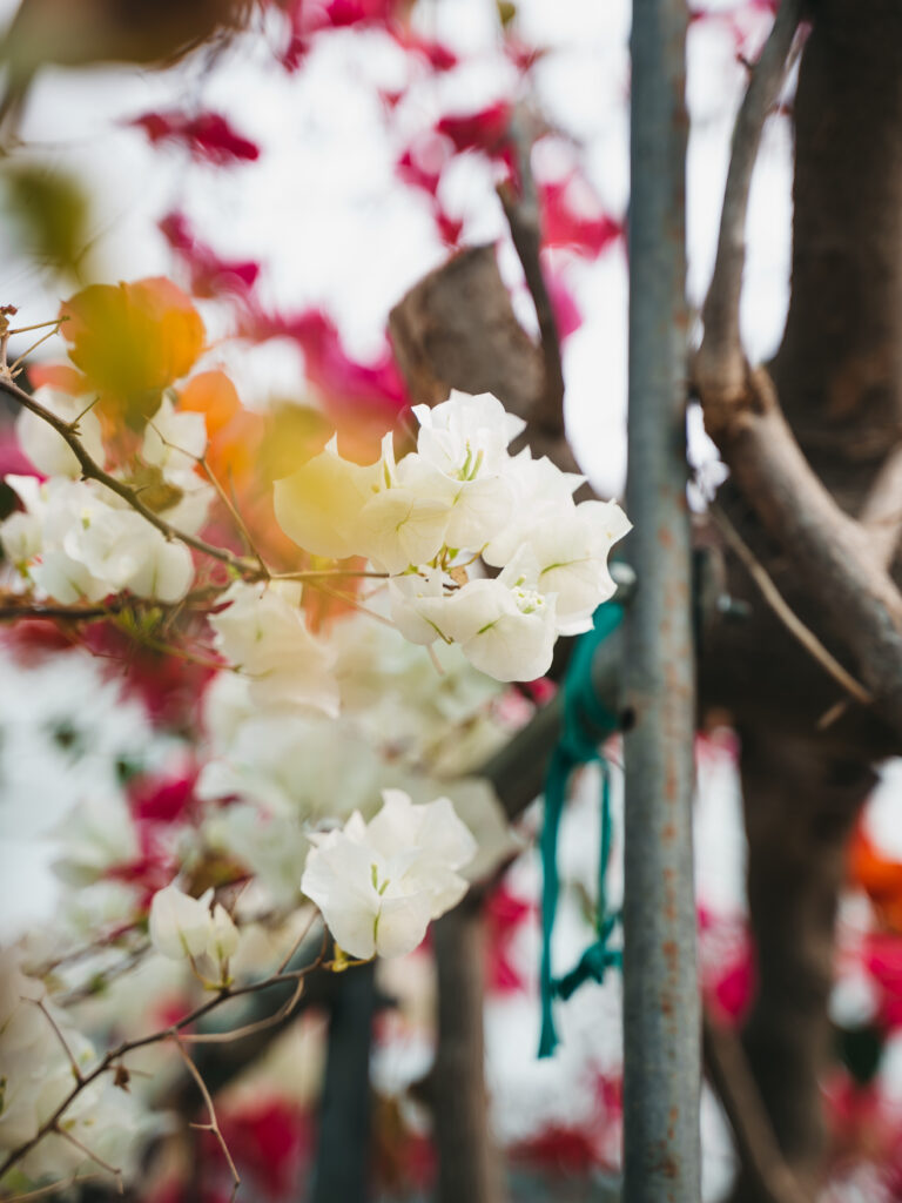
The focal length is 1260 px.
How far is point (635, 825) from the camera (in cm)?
44.1
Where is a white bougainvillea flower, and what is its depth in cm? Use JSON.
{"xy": [389, 874], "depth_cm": 37.0}
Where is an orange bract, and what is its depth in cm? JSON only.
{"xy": [133, 341], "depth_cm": 29.4}
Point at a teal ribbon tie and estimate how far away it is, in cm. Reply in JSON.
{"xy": [557, 783], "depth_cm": 50.6}
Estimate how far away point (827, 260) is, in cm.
59.1
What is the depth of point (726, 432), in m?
0.47
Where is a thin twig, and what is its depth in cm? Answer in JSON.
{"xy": [534, 276], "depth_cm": 52.3}
